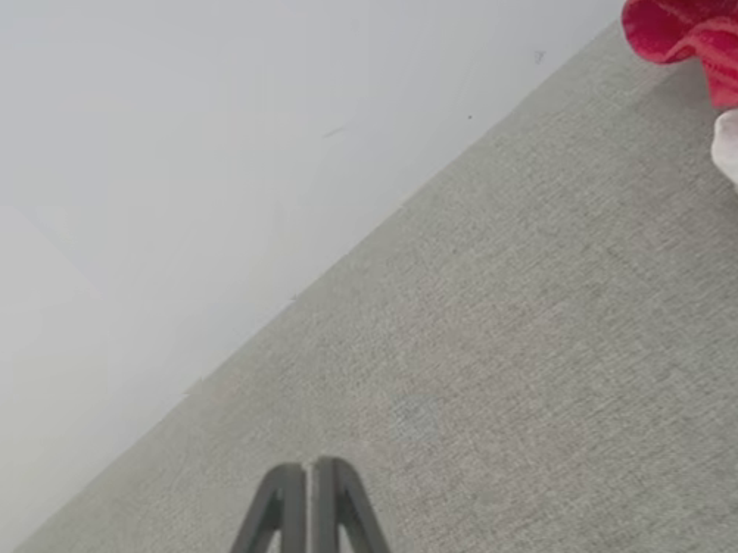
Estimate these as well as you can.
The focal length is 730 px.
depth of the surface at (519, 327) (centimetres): 27.0
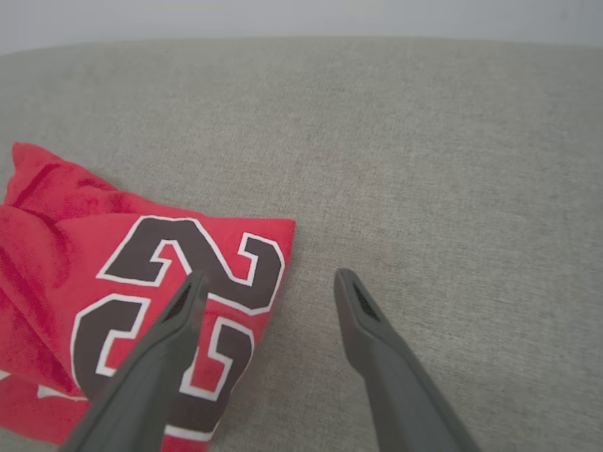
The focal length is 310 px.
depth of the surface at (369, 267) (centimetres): 18.0
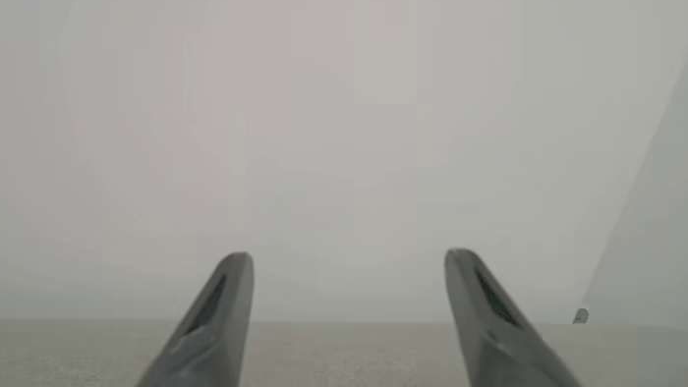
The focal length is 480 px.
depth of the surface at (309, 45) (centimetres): 49.8
